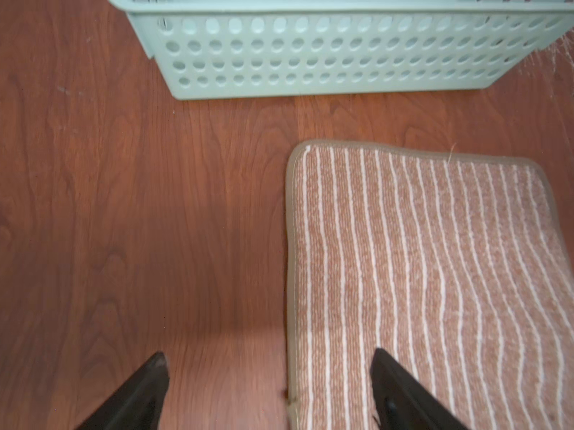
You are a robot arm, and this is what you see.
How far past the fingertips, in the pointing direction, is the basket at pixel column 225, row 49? 15.2 cm.
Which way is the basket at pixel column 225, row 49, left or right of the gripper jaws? Left.
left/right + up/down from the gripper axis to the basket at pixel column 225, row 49 3.5 cm left, 11.2 cm up.
